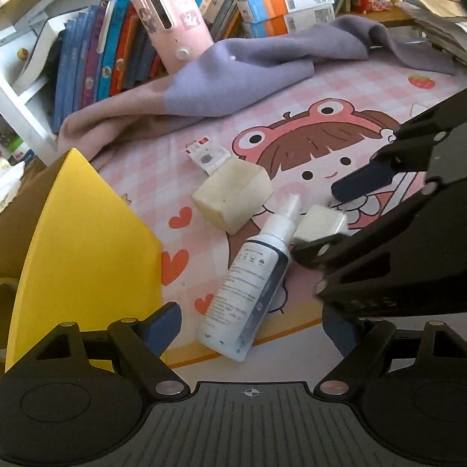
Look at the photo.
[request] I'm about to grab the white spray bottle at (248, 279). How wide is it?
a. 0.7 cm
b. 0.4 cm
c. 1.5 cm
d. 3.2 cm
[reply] d.
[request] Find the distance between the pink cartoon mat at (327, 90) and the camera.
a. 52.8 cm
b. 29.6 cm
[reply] b.
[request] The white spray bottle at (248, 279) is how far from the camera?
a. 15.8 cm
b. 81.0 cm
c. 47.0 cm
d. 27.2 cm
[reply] a.
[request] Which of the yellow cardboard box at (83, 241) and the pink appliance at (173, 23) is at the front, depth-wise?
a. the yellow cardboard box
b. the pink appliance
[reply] a.
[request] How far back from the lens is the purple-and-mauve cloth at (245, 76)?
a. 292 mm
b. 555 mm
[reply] a.
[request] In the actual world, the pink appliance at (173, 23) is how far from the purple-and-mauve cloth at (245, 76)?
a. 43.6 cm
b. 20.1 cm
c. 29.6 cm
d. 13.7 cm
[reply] d.
